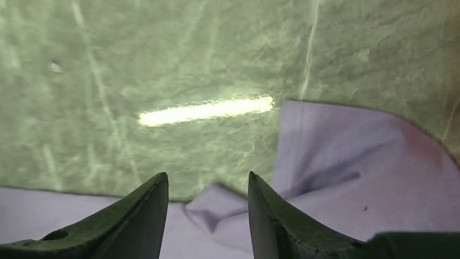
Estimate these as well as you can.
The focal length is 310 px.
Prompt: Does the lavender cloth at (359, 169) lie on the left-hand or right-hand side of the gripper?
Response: right

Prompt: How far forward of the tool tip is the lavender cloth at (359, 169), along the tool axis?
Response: 4.4 centimetres

